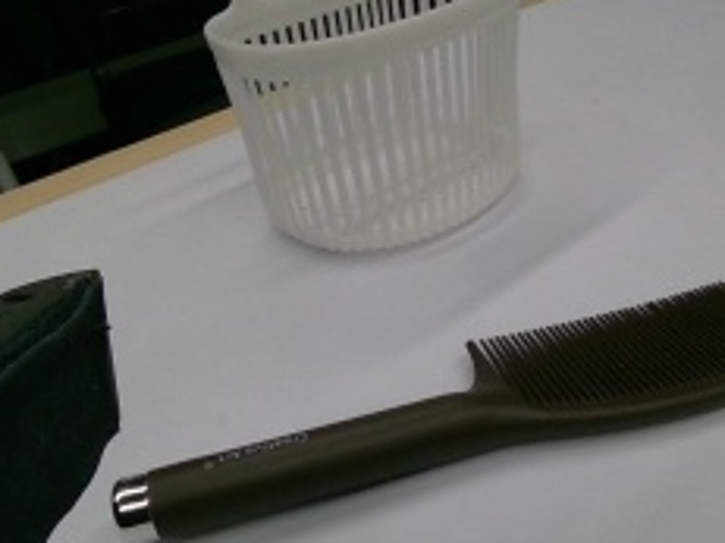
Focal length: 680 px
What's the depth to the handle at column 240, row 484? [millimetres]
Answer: About 182 mm
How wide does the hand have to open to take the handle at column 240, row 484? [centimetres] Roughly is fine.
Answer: About 2 cm
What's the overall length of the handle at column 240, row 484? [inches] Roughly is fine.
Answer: About 4 in
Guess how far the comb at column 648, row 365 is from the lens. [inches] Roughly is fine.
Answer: About 8 in
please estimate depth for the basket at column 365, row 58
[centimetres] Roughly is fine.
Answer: About 24 cm
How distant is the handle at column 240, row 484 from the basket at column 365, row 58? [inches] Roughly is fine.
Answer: About 6 in
